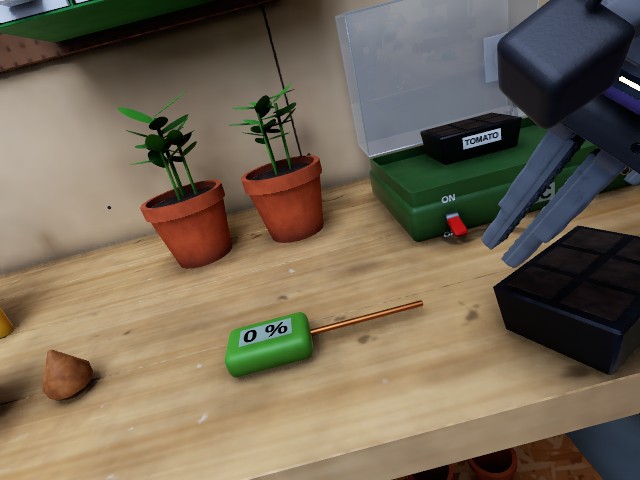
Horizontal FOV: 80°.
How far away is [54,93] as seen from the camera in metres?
0.70

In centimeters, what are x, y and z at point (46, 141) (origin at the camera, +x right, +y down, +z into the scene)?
(-52.7, -19.0, 72.8)

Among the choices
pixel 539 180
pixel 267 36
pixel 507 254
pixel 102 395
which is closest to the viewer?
pixel 539 180

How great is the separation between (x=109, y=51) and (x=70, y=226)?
0.36m

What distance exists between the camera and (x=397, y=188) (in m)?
0.53

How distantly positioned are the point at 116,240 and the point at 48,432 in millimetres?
545

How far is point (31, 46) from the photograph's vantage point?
651 millimetres

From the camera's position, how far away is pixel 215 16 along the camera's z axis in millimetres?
673

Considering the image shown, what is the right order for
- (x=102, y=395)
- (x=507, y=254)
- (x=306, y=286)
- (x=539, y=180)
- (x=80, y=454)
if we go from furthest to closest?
(x=306, y=286) > (x=102, y=395) > (x=80, y=454) > (x=507, y=254) > (x=539, y=180)

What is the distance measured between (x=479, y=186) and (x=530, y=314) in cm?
23.0

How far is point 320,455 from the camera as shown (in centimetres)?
25.6

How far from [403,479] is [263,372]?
71.2 cm

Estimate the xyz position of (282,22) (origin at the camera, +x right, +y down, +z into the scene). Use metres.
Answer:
(-0.069, -0.399, 0.693)

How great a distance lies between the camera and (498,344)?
307mm

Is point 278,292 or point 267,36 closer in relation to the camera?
point 278,292

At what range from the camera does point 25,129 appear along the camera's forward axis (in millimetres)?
716

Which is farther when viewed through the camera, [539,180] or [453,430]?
[453,430]

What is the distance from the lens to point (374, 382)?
0.992 feet

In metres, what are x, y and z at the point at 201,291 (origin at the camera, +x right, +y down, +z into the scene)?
(-0.163, 0.071, 0.520)

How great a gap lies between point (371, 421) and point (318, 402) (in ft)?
0.15

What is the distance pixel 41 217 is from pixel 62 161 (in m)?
0.13

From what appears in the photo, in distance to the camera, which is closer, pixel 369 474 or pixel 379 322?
pixel 369 474

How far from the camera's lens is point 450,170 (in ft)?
1.85
